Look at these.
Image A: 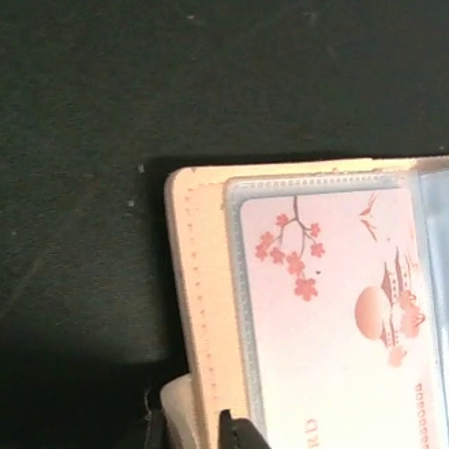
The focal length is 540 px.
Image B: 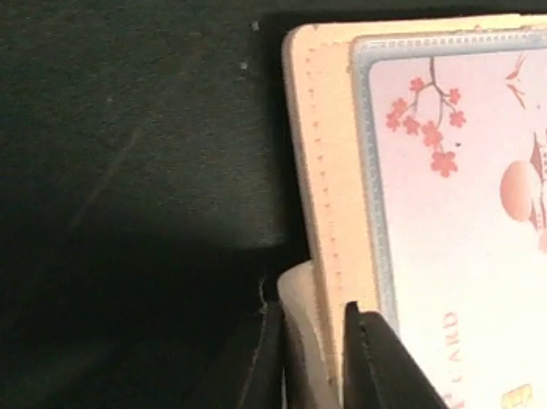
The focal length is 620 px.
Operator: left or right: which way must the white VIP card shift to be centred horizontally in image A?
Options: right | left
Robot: left
